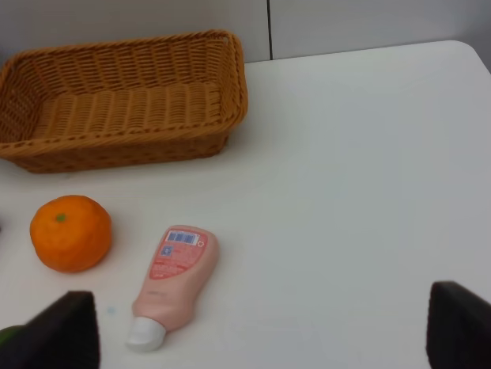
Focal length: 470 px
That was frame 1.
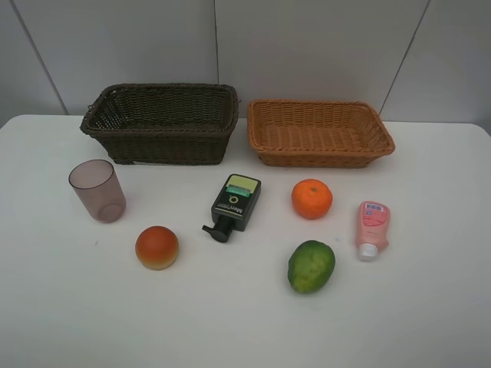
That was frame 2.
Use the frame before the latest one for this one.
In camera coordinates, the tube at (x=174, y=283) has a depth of 38.1 cm.
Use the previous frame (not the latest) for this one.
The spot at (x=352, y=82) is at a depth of 57.2 cm.
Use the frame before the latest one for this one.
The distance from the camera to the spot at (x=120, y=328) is 38.6 cm.
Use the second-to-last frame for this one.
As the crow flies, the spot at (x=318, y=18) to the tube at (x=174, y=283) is 37.1 cm.
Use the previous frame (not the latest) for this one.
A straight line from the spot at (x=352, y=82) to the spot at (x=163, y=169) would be 24.8 cm long.
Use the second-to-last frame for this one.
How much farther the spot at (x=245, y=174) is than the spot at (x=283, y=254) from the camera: 7.4 cm.
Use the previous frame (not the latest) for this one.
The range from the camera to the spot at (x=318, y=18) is 57.9 cm.
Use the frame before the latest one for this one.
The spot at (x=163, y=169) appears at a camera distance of 50.7 cm.
